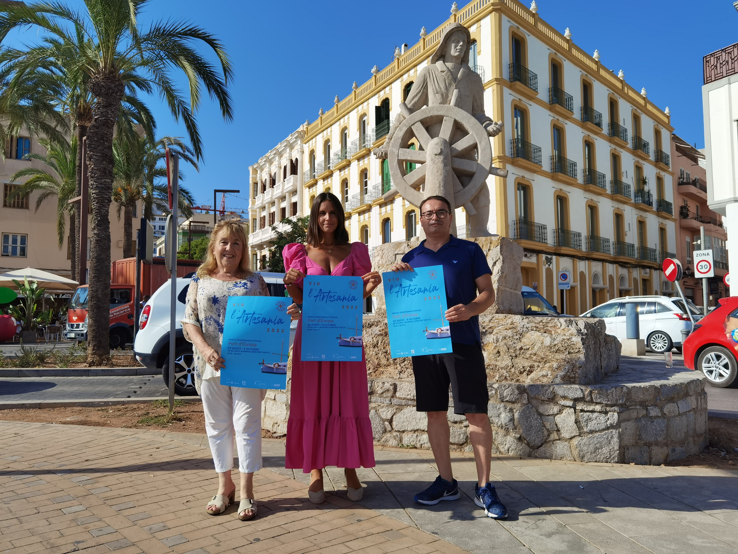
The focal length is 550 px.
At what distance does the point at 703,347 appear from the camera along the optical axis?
9.41 meters

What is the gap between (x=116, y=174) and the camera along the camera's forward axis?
89.4ft

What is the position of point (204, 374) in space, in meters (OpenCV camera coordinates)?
(-0.99, 0.58, 3.32)

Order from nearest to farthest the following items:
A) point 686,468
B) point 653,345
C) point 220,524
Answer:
point 220,524 → point 686,468 → point 653,345

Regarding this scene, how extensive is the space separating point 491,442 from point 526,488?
1.34 feet

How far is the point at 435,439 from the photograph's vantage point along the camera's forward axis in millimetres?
3475

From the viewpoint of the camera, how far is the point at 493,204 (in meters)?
24.9

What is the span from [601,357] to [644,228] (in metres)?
33.7

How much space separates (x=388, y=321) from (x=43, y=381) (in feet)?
31.2

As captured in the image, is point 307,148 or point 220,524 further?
point 307,148

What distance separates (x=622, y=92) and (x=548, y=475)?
115ft

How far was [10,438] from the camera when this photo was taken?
5.49 m

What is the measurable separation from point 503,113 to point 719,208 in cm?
981

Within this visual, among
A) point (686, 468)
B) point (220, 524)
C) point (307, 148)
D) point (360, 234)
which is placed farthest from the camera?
point (307, 148)

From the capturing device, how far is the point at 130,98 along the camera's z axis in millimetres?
17891

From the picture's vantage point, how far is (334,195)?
11.5 ft

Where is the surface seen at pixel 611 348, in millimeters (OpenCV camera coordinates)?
(2509, 735, 5711)

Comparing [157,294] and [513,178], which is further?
[513,178]

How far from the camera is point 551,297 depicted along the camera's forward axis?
2747 centimetres

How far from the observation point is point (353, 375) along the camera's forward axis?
351 centimetres

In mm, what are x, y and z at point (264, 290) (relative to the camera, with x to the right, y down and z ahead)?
(-667, 88, 3535)

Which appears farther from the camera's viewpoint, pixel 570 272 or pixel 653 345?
pixel 570 272

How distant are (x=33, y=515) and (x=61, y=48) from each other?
12547 mm
